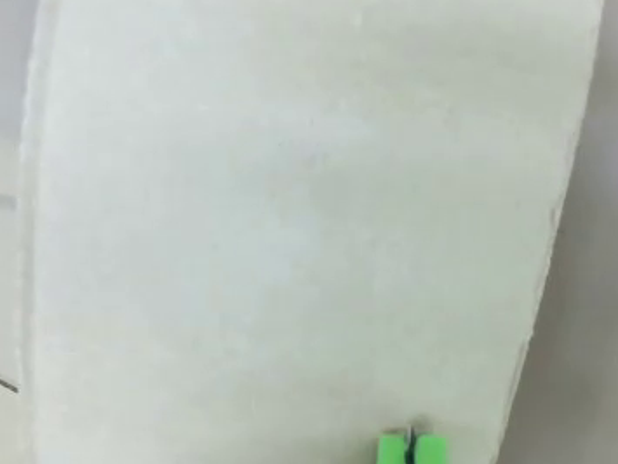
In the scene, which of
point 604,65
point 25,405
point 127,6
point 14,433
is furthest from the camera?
point 14,433

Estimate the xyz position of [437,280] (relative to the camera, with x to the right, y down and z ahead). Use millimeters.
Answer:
(27, 10, 129)

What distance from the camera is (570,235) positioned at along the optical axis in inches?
7.54

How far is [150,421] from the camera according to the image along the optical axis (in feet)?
0.450

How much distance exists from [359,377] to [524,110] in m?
0.068

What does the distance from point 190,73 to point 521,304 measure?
0.085m

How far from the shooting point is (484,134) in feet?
0.403

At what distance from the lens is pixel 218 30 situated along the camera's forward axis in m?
0.120

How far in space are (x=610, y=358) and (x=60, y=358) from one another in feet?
0.563

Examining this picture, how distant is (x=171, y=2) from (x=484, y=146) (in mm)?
70

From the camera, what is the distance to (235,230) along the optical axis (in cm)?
12.8

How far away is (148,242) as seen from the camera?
0.422 feet

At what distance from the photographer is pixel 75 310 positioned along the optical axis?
132 mm

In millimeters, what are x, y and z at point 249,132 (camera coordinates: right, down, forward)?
(-12, -20, 124)

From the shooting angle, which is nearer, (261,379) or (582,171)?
(261,379)

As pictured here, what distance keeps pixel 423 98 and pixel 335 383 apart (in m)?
0.064

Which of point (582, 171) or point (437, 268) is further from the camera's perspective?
point (582, 171)

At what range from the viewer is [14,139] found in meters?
0.254

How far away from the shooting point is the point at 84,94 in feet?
0.402

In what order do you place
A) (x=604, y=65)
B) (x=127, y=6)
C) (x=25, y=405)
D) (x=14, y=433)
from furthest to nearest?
(x=14, y=433) → (x=604, y=65) → (x=25, y=405) → (x=127, y=6)

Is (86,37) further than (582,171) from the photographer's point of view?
No

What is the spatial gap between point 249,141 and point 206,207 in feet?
0.053

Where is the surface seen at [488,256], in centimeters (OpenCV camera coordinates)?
(3.8, 0.5, 12.8)
